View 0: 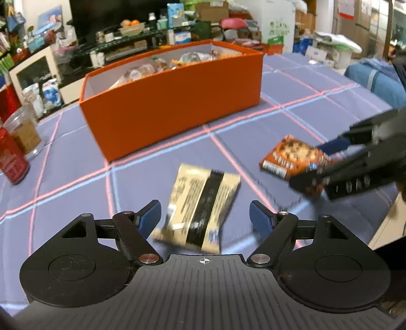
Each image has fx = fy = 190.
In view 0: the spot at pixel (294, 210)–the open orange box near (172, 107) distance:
202 mm
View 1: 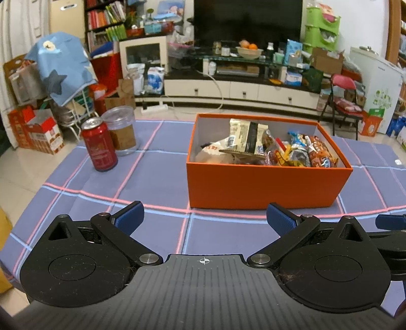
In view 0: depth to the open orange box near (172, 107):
253 mm
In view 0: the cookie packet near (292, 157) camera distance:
206 mm
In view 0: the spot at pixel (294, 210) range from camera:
185 mm
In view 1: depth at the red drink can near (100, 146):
363 mm
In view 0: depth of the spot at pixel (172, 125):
272 mm
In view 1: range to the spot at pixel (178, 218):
311 mm
